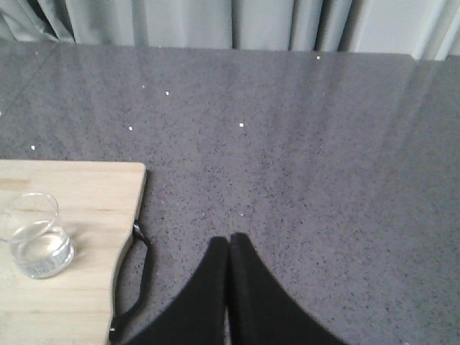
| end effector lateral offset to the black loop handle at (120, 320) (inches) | 3.5 to the left |
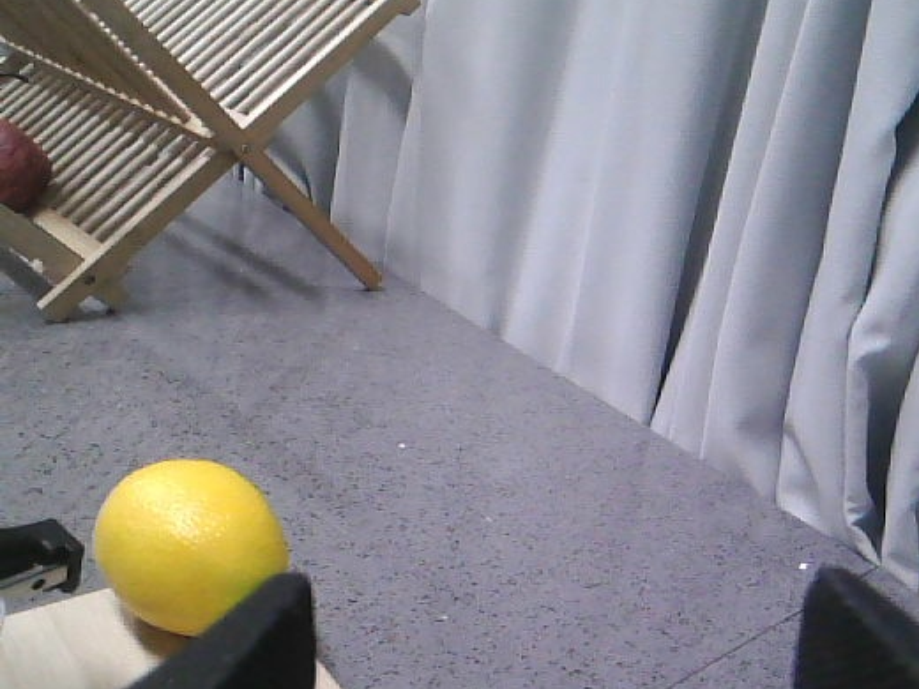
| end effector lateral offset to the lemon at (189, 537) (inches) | 5.6 to the left |
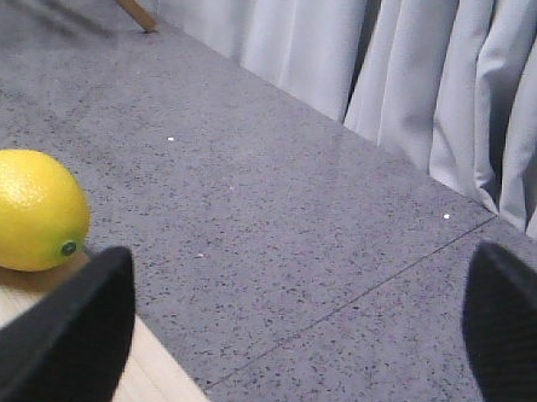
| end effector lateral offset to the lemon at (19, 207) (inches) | 6.1 to the left |
